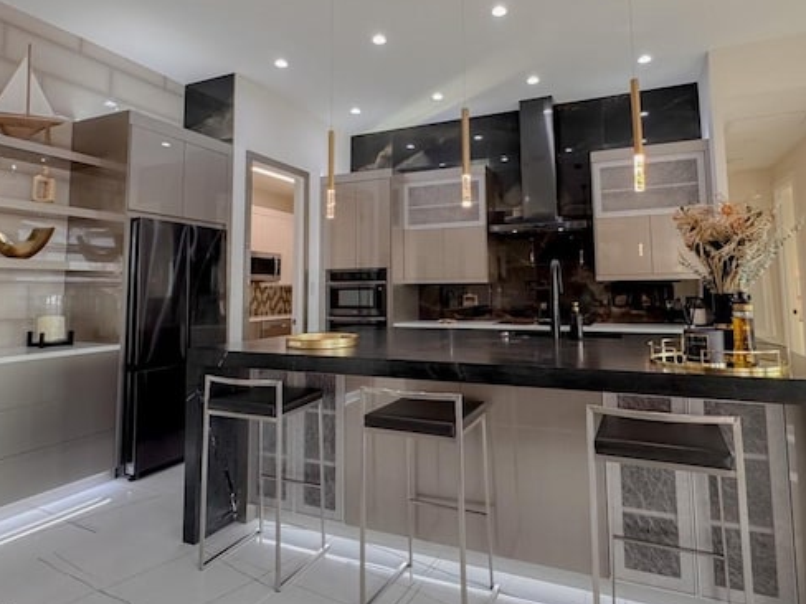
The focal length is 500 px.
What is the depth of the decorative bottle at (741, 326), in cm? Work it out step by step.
Edges: (741, 293), (744, 367)
Real size ≈ 26.8 cm
Size in the image = √((744 - 741)² + (367 - 293)²) = 74 px
Depth = focal length × real size / size in the image = 500 × 26.8 / 74 = 181.1 cm
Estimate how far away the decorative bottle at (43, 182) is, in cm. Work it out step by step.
Edges: (43, 166), (43, 202)
Real size ≈ 23.9 cm
Size in the image = 202 - 166 = 36 px
Depth = focal length × real size / size in the image = 500 × 23.9 / 36 = 331.9 cm
